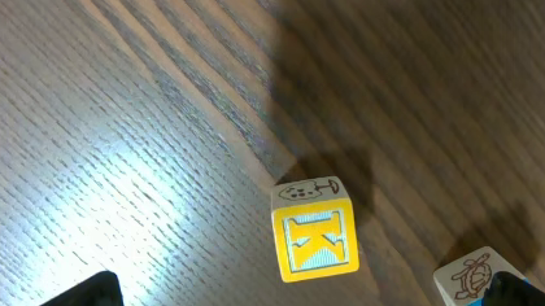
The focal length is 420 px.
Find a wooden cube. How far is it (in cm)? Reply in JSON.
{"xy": [313, 217], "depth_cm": 15.4}
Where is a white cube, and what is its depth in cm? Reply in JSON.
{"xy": [462, 278], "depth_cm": 18.3}
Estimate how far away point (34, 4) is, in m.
0.160
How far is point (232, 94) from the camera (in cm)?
17.2
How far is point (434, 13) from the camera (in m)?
0.171
